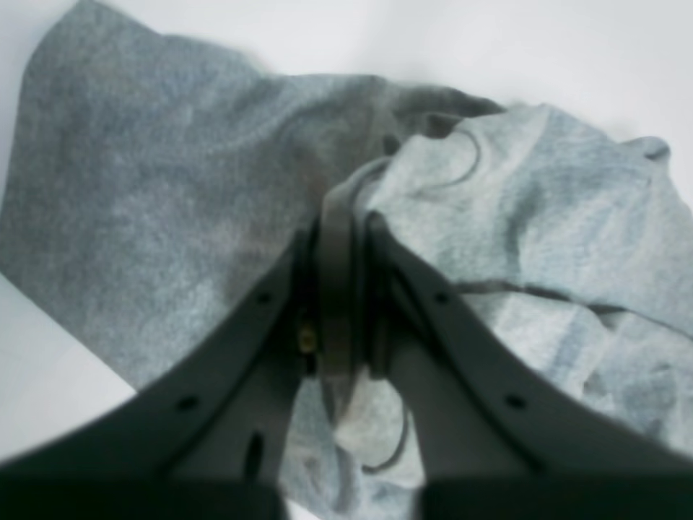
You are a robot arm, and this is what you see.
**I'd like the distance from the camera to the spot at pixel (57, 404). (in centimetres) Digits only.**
22.1

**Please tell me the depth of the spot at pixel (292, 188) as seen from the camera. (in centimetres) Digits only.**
24.2

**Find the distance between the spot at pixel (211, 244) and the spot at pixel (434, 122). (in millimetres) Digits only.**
160

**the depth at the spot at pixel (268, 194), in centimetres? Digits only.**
24.0

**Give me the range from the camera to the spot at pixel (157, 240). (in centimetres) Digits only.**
22.8

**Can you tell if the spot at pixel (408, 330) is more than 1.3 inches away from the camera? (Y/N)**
Y

